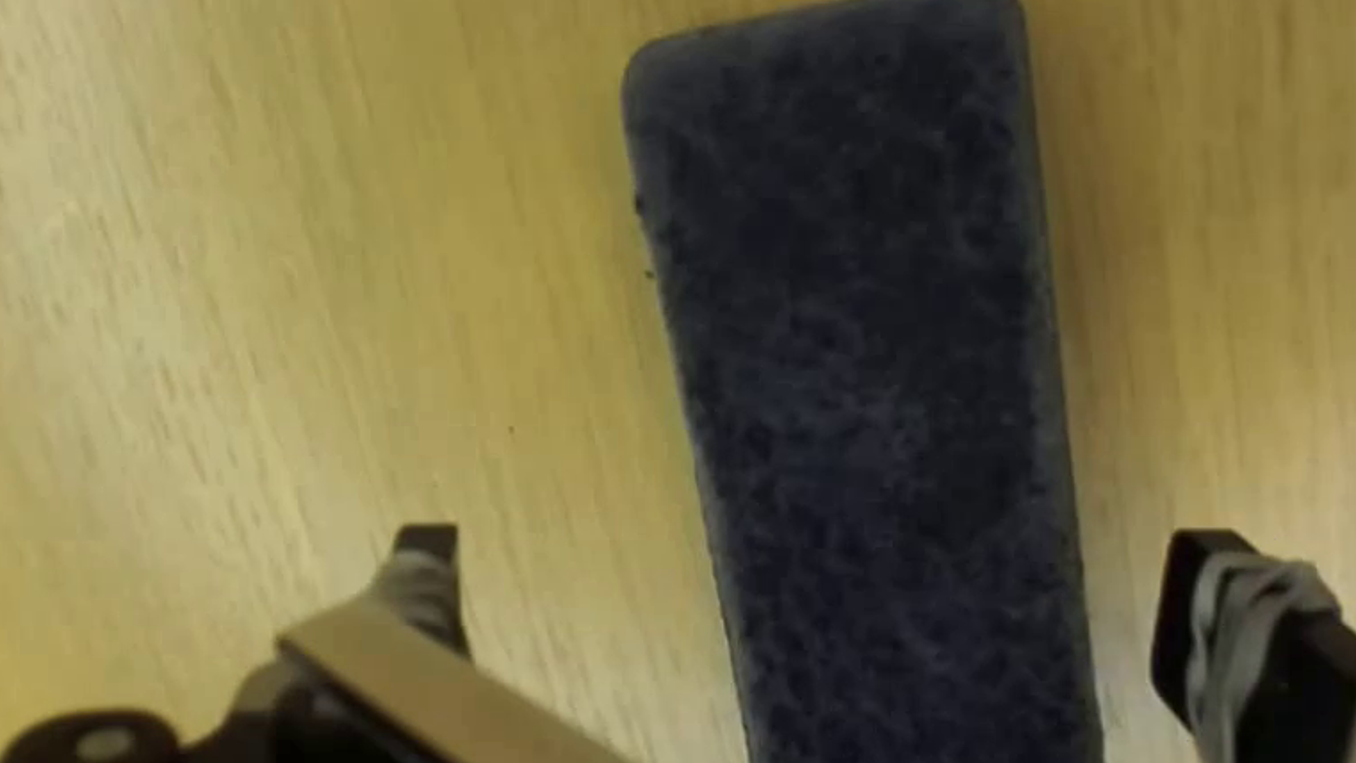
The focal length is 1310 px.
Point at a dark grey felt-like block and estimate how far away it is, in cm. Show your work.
Location: (845, 328)
Endpoints: (694, 450), (1065, 410)
Apparent size = √((1065 - 694)² + (450 - 410)²) = 373 px
Real size ≈ 4.8 cm
Depth = focal length × real size / apparent size = 1310 × 4.8 / 373 = 16.9 cm
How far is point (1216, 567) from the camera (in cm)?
15.0
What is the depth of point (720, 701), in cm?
22.7
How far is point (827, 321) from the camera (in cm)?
17.1
